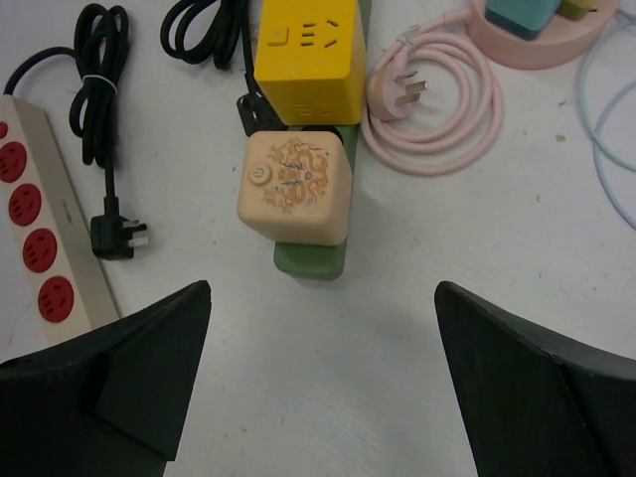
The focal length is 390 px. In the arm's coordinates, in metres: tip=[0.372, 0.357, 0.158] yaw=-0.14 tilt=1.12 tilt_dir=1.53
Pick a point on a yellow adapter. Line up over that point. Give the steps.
Yellow adapter: pixel (312, 49)
Going straight down, the gripper lands at: (364, 314)
Error right in the image ≈ -0.017 m
Error up in the image ≈ 0.147 m
Image right, in the arm's axes = (cos(yaw), sin(yaw)) = (cos(-0.14), sin(-0.14)) = (0.990, -0.140)
Image up, in the arm's axes = (-sin(yaw), cos(yaw)) = (0.140, 0.990)
Move = error right * image right + error up * image up = -0.017 * (0.990, -0.140) + 0.147 * (0.140, 0.990) = (0.004, 0.148) m
Target = tip + move = (0.372, 0.357) + (0.004, 0.148) = (0.376, 0.505) m
Length of the move = sqrt(0.004^2 + 0.148^2) = 0.148 m
Lined up already (within 0.02 m)? 0.148 >= 0.02, so no
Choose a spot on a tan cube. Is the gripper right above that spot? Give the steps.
Tan cube: pixel (294, 199)
Going straight down, the gripper lands at: (364, 314)
Error right in the image ≈ -0.027 m
Error up in the image ≈ 0.057 m
Image right, in the arm's axes = (cos(yaw), sin(yaw)) = (cos(-0.14), sin(-0.14)) = (0.990, -0.140)
Image up, in the arm's axes = (-sin(yaw), cos(yaw)) = (0.140, 0.990)
Move = error right * image right + error up * image up = -0.027 * (0.990, -0.140) + 0.057 * (0.140, 0.990) = (-0.019, 0.060) m
Target = tip + move = (0.372, 0.357) + (-0.019, 0.060) = (0.353, 0.417) m
Length of the move = sqrt((-0.019)^2 + 0.060^2) = 0.063 m
Lined up (within 0.02 m)? 0.063 >= 0.02, so no
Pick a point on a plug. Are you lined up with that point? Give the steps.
Plug: pixel (115, 238)
Going straight down, the gripper lands at: (364, 314)
Error right in the image ≈ -0.193 m
Error up in the image ≈ 0.060 m
Image right, in the arm's axes = (cos(yaw), sin(yaw)) = (cos(-0.14), sin(-0.14)) = (0.990, -0.140)
Image up, in the arm's axes = (-sin(yaw), cos(yaw)) = (0.140, 0.990)
Move = error right * image right + error up * image up = -0.193 * (0.990, -0.140) + 0.060 * (0.140, 0.990) = (-0.183, 0.086) m
Target = tip + move = (0.372, 0.357) + (-0.183, 0.086) = (0.189, 0.443) m
Length of the move = sqrt((-0.183)^2 + 0.086^2) = 0.202 m
Lined up (within 0.02 m)? 0.202 >= 0.02, so no
